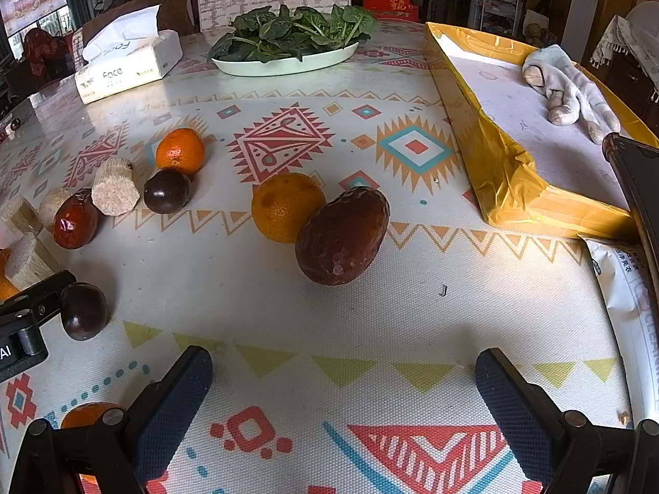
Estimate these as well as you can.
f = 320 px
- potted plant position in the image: no potted plant visible
